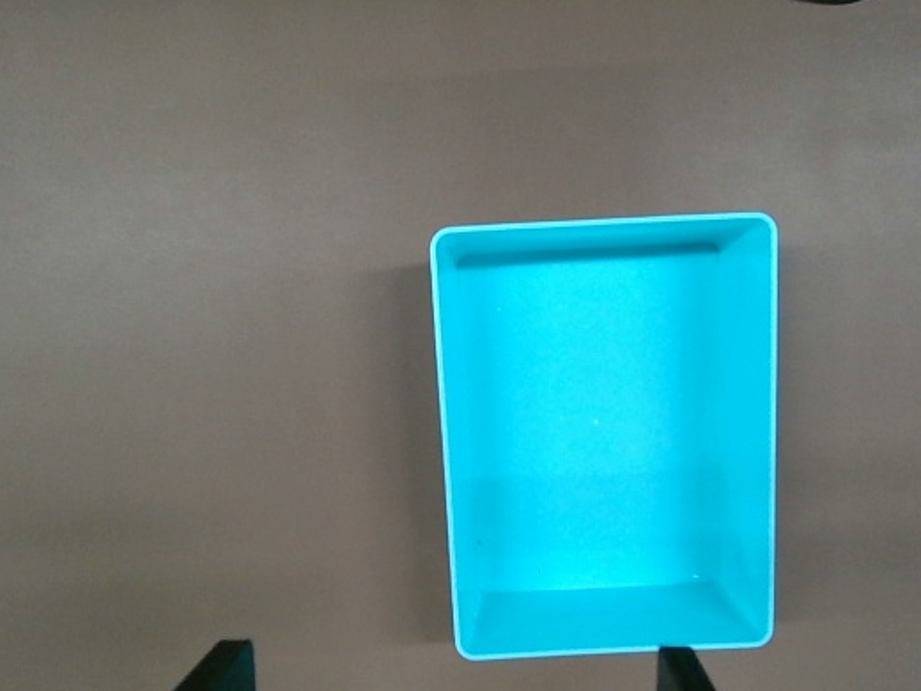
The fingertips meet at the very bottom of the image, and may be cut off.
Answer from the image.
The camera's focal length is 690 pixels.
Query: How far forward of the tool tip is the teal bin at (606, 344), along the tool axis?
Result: 41.9 cm from the fingertips.
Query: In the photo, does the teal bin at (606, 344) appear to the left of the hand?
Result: No.
